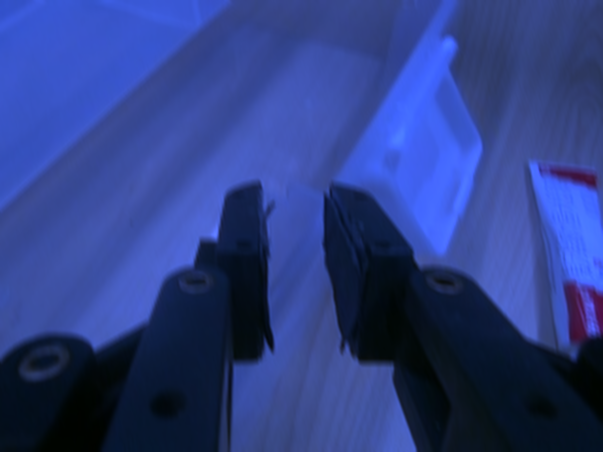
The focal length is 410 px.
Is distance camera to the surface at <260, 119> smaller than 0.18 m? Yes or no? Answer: No
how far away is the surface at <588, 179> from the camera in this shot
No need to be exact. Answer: Roughly 0.25 m
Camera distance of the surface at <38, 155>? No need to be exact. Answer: Roughly 0.25 m
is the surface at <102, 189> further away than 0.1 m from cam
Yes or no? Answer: Yes
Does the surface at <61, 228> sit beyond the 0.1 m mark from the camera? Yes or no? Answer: Yes
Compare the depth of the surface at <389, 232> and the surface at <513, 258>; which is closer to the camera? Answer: The surface at <389, 232>
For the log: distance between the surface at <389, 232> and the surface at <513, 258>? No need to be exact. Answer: Roughly 0.16 m
